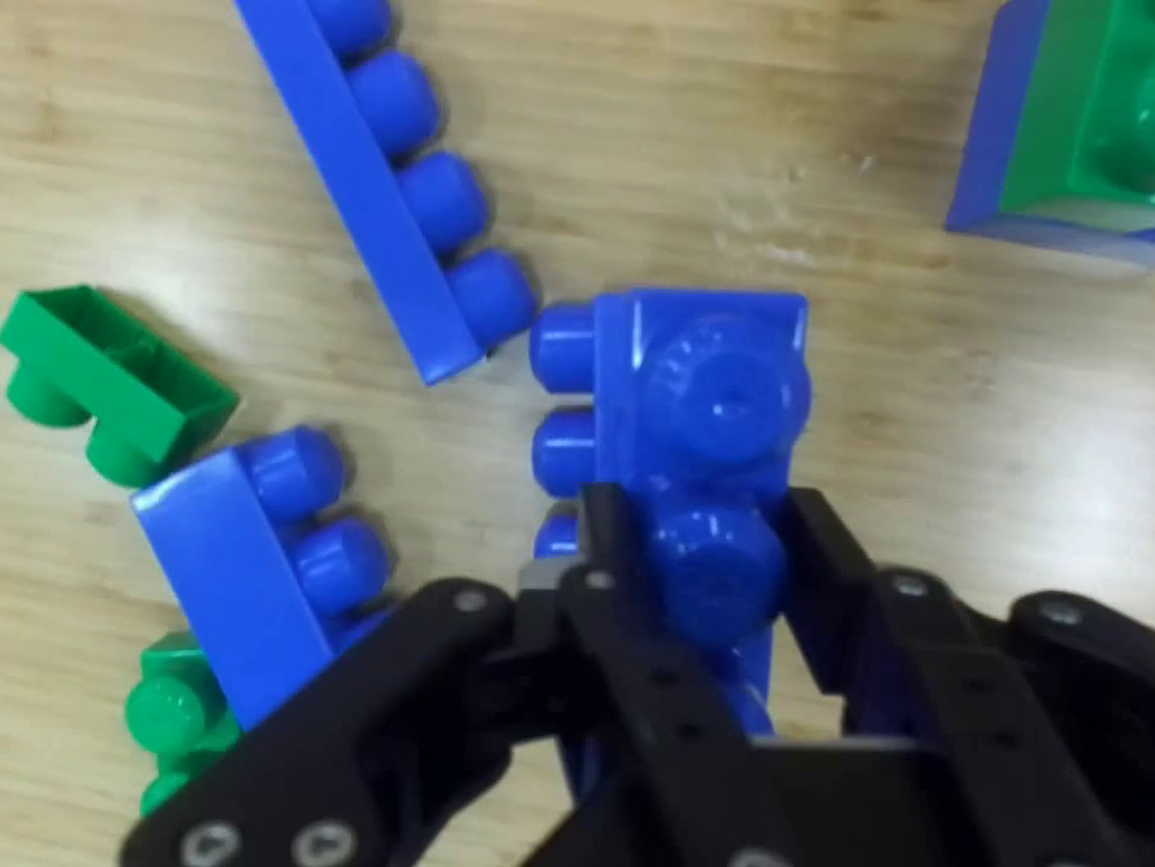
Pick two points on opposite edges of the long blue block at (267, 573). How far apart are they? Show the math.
Real size ~ 6.0 cm
Edges: (185, 614), (367, 525)
Apparent size = sqrt((367 - 185)**2 + (614 - 525)**2) = 203 px
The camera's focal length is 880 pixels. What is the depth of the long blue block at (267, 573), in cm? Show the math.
Depth = focal length * real size / apparent size = 880 * 6.0 / 203 = 26.0 cm
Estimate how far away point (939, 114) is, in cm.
26.0
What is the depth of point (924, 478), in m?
0.27
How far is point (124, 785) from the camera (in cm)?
31.4
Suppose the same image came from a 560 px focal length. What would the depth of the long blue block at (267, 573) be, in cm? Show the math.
Depth = focal length * real size / apparent size = 560 * 6.0 / 203 = 16.6 cm
